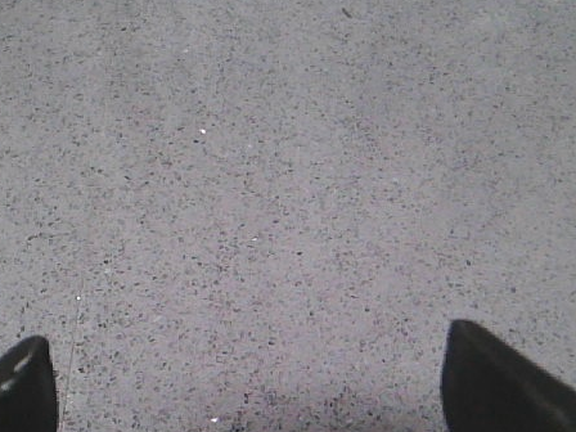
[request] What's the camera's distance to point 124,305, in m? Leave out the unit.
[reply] 0.333
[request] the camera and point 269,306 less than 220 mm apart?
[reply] no
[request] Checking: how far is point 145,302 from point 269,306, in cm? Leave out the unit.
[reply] 6.6
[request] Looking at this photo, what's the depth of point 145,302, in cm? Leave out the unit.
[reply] 33.6
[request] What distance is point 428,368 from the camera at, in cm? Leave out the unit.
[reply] 33.3
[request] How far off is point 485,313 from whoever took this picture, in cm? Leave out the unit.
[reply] 35.2
